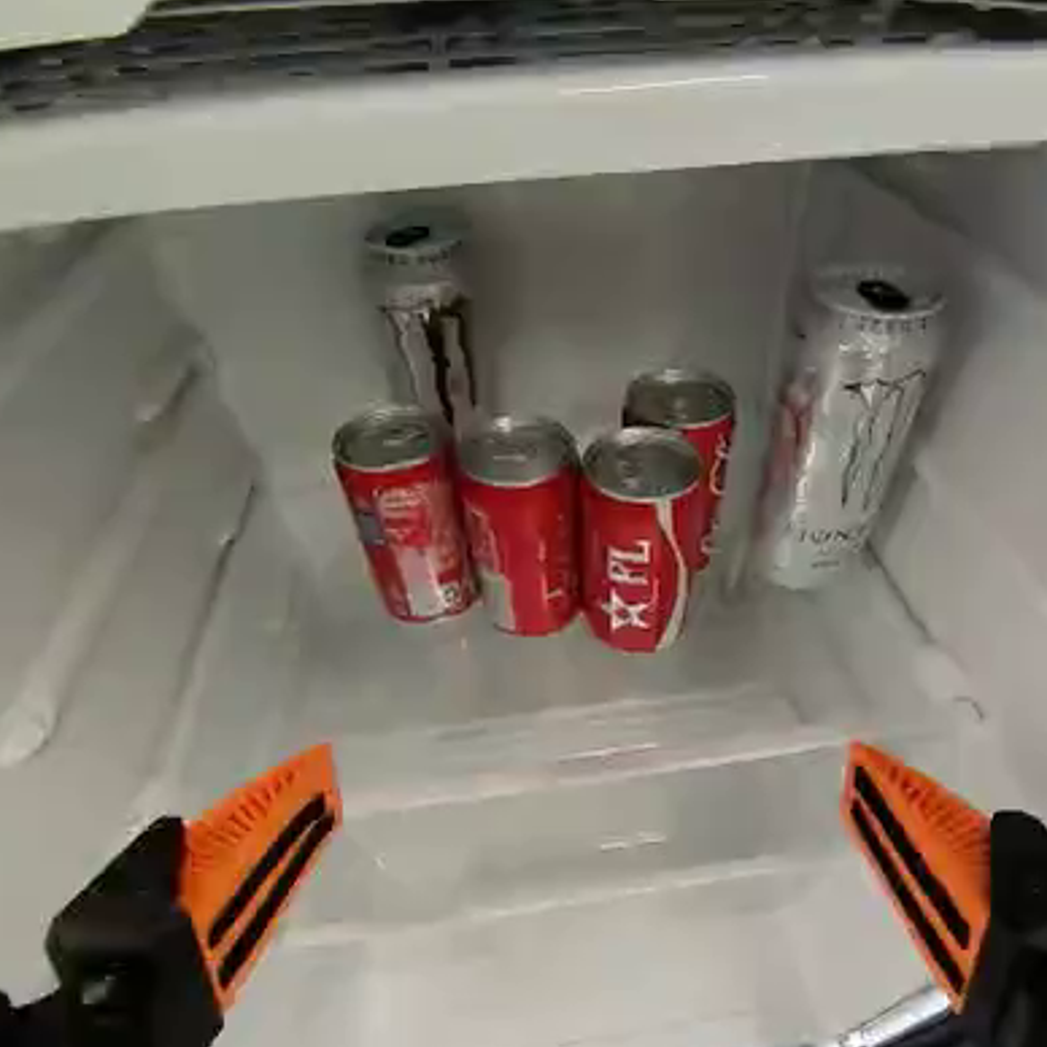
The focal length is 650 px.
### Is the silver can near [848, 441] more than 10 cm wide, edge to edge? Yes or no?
No.

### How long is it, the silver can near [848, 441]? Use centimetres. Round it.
Roughly 16 cm.

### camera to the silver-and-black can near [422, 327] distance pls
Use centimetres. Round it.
Roughly 34 cm.

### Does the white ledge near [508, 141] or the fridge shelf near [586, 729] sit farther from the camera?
The fridge shelf.

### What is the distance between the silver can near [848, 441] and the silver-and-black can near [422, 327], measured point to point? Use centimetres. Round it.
Roughly 22 cm.

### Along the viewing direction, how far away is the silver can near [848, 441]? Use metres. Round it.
Roughly 0.30 m.

